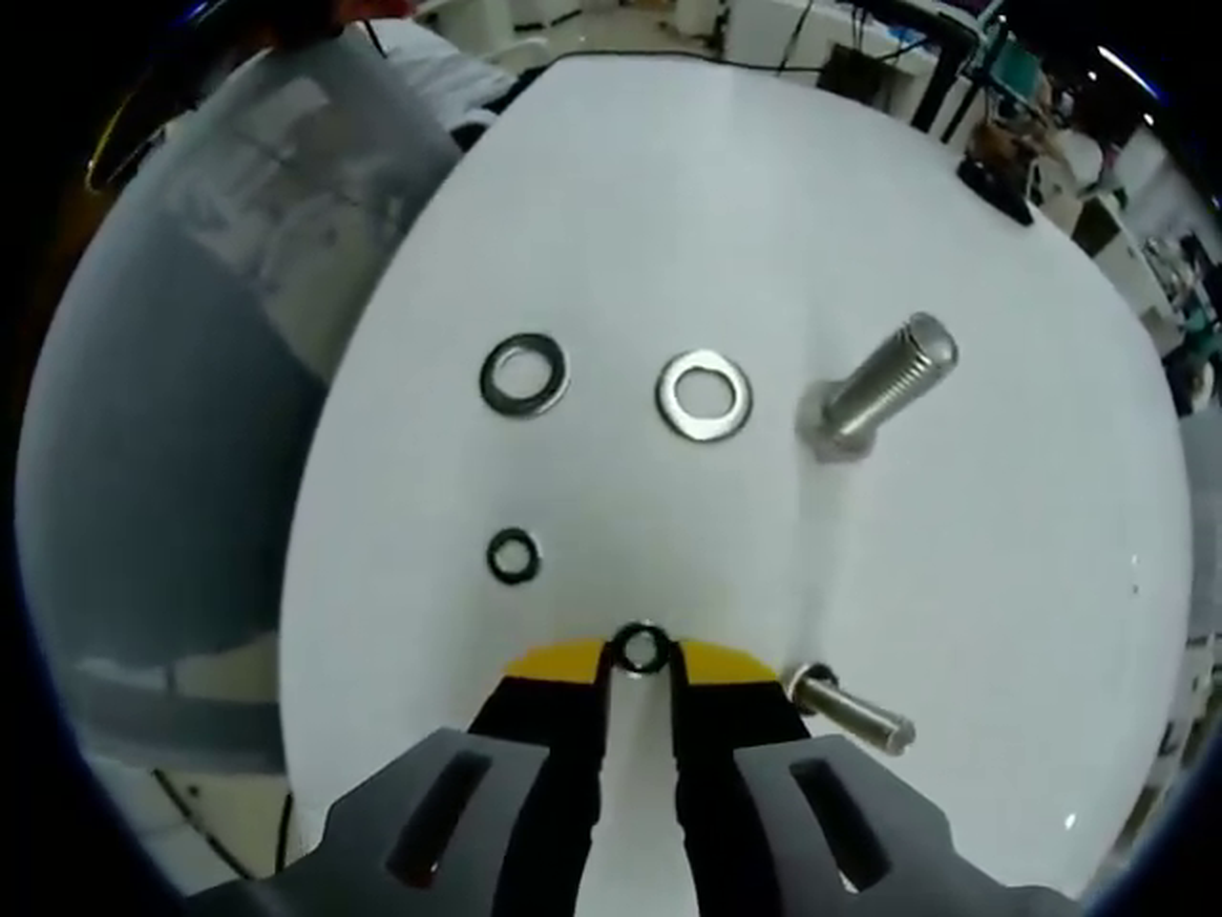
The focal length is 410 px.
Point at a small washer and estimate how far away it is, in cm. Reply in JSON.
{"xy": [697, 428], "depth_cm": 13.7}
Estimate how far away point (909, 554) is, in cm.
12.5
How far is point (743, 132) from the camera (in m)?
0.195
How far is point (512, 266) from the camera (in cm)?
16.0
